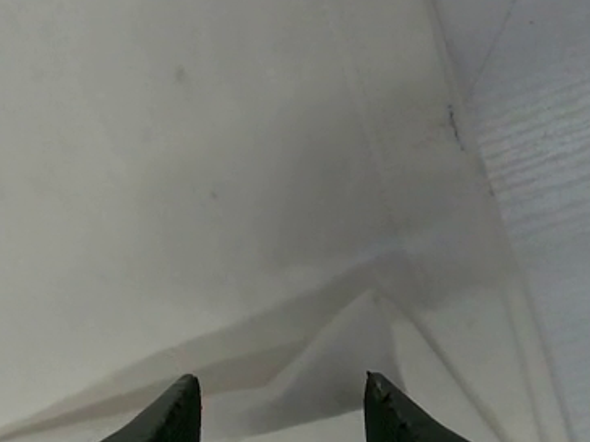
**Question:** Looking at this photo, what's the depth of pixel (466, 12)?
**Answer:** About 14.0 cm

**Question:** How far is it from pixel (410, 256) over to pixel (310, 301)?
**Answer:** About 3.0 cm

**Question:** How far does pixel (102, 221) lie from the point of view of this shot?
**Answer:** About 17.2 cm

